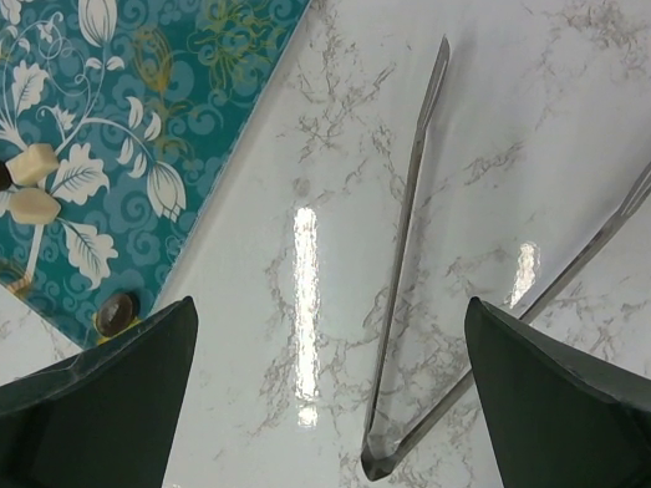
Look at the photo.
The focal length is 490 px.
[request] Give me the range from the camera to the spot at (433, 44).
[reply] About 295 mm.
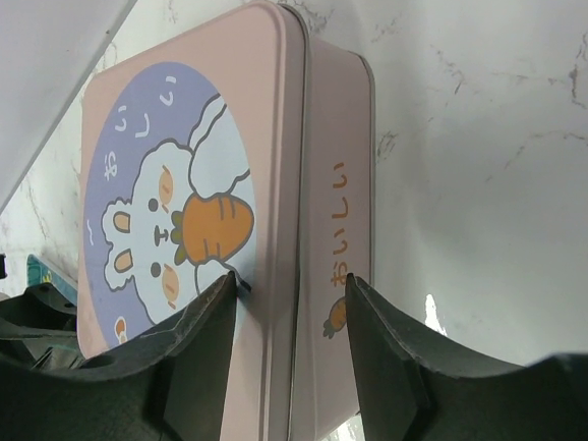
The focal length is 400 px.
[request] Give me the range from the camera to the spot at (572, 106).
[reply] About 132 mm.
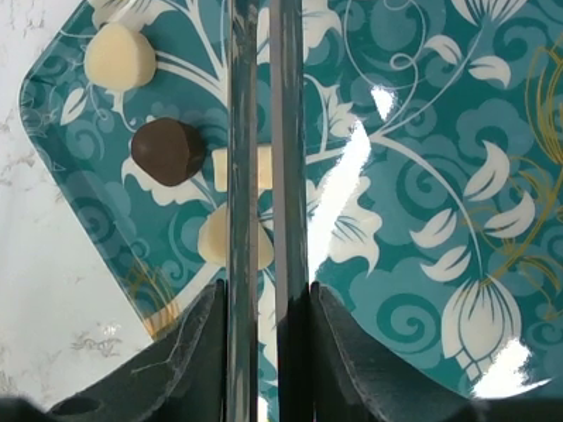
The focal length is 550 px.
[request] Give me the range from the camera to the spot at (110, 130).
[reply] About 286 mm.
